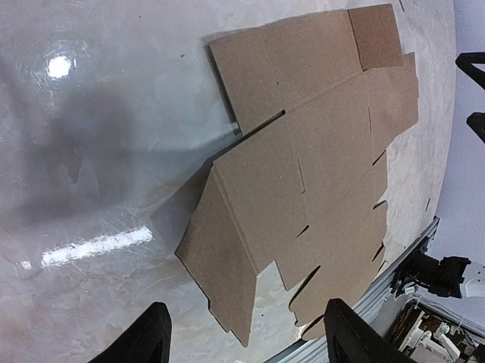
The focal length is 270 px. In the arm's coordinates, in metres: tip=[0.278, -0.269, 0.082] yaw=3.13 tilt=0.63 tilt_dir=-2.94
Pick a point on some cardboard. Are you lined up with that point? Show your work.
Cardboard: at (320, 86)
Where the gripper would land if lowered vertically: (170, 236)
Gap right in the picture ≈ 0.126 m
Gap up in the picture ≈ 0.084 m
Picture right, in the arm's axes = (cos(yaw), sin(yaw)) = (cos(3.13), sin(3.13)) = (-1.000, 0.012)
Picture up, in the arm's axes = (-sin(yaw), cos(yaw)) = (-0.012, -1.000)
Move = gap right * picture right + gap up * picture up = 0.126 * (-1.000, 0.012) + 0.084 * (-0.012, -1.000) = (-0.127, -0.082) m
New position = tip + move = (0.278, -0.269) + (-0.127, -0.082) = (0.151, -0.351) m
Distance to move = sqrt((-0.127)^2 + (-0.082)^2) = 0.151 m
Lined up (within 0.02 m)? 0.151 >= 0.02, so no
